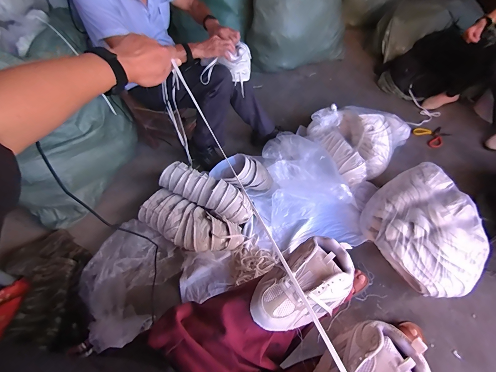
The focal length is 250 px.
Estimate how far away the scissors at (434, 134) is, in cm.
137.8
